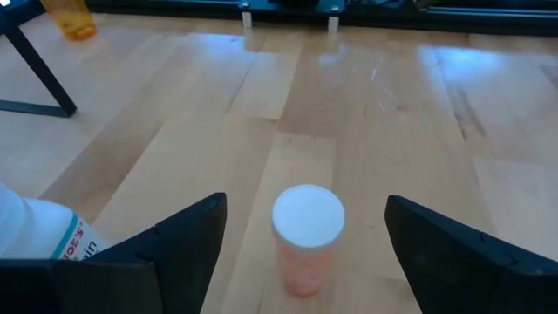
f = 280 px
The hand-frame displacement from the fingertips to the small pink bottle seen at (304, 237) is 0.1 inches left, 0.2 inches down and 0.5 inches back.
